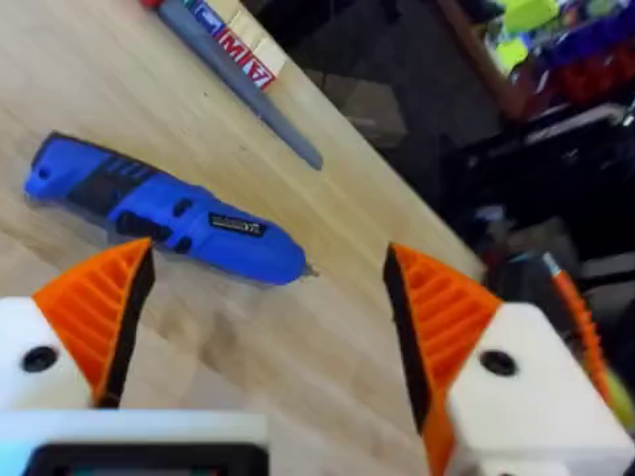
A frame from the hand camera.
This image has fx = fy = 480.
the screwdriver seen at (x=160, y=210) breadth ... 0.045 m.
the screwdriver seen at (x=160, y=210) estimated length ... 0.201 m.
